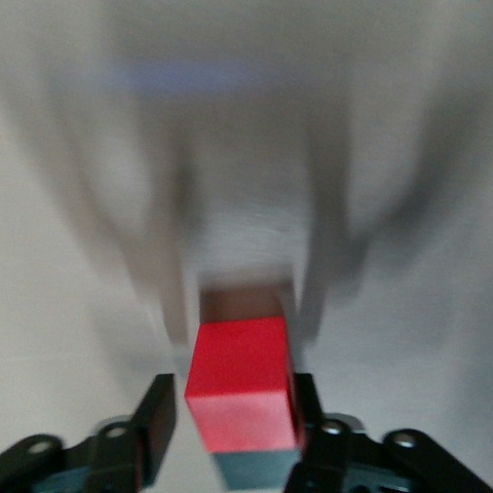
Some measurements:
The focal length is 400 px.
- Estimate the distance between the fingertips and the red cube seen at (238,392).
- 1.2 inches
